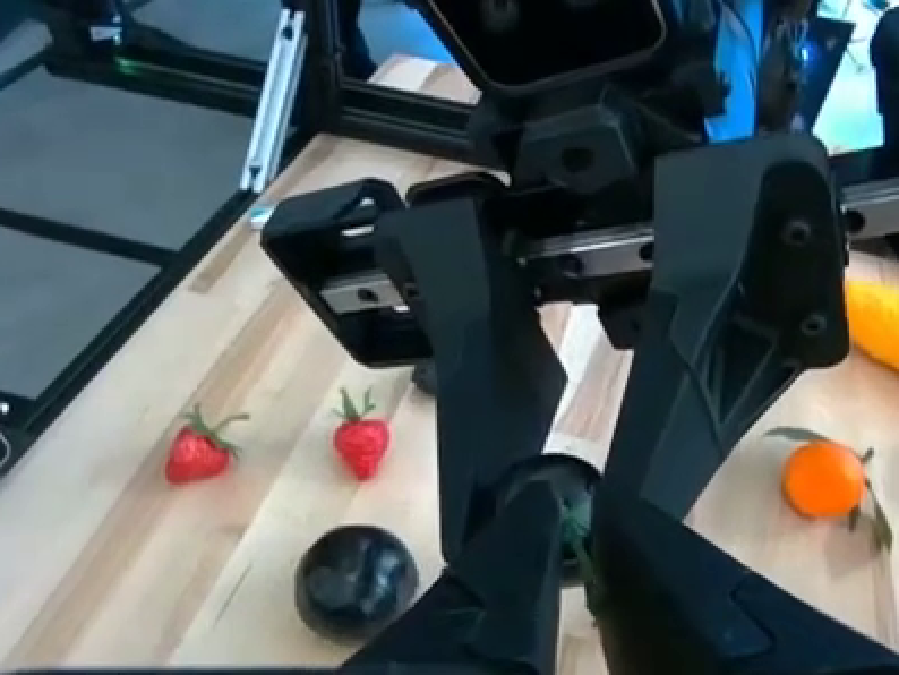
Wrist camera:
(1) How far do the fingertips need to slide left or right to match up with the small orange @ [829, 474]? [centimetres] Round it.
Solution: right by 17
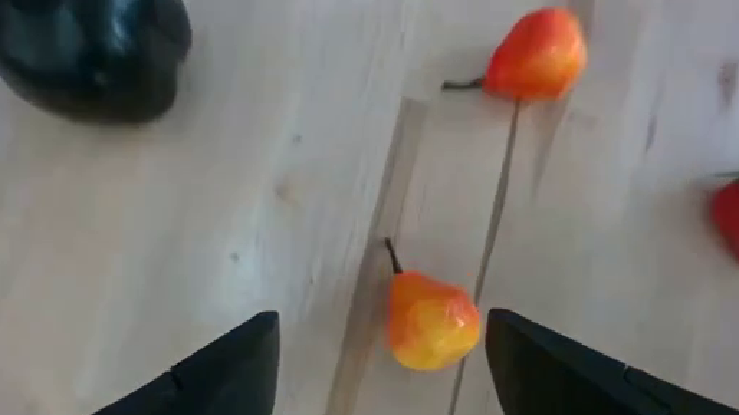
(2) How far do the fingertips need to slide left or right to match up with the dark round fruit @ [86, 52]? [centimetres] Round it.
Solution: left by 8
